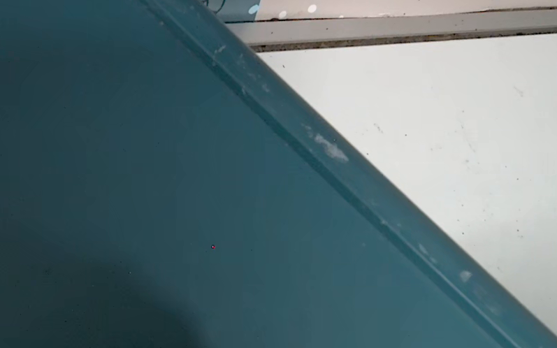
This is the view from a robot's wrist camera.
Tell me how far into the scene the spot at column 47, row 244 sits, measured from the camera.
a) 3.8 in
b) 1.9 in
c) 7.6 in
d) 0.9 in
a)
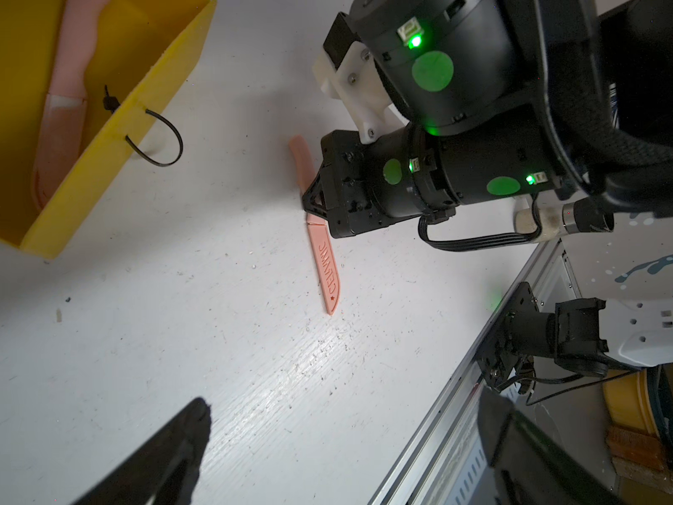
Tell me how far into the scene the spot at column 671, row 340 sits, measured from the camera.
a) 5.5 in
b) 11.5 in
b)
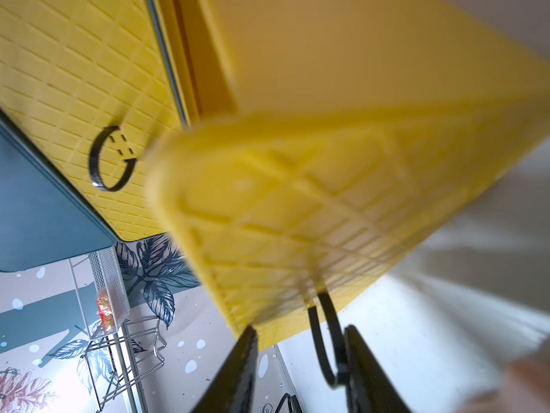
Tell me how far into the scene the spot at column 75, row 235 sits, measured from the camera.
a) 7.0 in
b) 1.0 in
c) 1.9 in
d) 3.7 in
a)
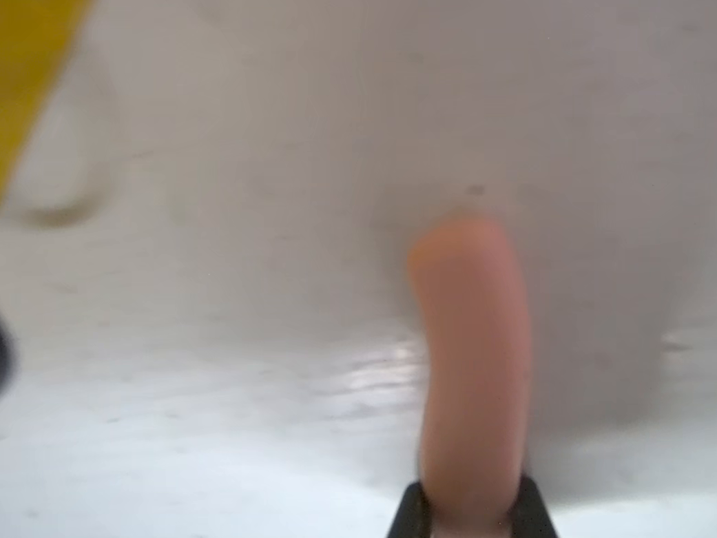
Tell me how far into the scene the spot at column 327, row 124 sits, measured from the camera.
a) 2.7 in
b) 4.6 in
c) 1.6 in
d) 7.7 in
a)
